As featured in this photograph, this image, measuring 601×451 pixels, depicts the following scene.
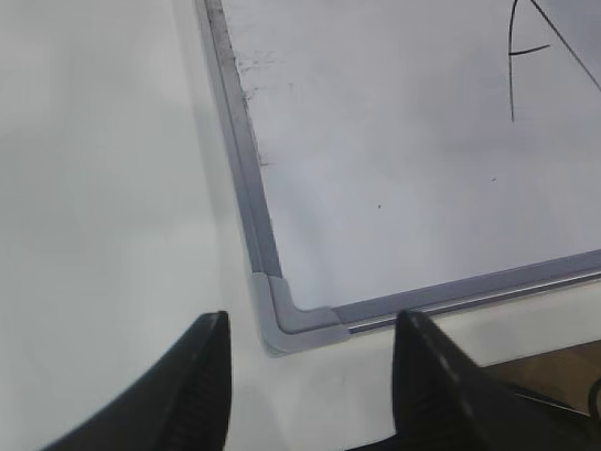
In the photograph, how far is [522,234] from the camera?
0.333 m

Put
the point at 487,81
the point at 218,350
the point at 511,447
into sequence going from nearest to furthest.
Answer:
the point at 511,447 → the point at 218,350 → the point at 487,81

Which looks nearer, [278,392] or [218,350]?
[218,350]

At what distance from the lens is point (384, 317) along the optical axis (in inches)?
12.26

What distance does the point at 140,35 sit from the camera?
0.361 metres

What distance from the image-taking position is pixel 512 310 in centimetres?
32.5

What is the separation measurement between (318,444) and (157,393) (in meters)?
0.235

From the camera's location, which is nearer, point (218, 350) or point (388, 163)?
point (218, 350)

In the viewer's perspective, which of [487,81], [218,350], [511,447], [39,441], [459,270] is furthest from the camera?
[487,81]

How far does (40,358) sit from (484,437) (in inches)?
11.20

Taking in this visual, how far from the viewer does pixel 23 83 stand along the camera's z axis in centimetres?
34.6

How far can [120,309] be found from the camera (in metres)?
0.310

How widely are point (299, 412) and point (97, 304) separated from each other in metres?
0.128

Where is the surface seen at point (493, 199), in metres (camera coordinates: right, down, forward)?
(0.121, -0.017, 0.339)

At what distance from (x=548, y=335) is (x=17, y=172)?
331 millimetres

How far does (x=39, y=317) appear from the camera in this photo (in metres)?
0.306

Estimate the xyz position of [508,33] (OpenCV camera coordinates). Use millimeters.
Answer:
(145, -134, 376)

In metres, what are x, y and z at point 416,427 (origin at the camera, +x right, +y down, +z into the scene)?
(0.022, 0.037, 0.103)

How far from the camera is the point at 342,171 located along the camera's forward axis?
33.8 cm

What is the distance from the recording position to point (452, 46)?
14.56 inches

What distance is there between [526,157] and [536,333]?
111 mm

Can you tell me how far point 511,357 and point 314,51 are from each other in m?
0.228

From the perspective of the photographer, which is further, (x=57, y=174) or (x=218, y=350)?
(x=57, y=174)
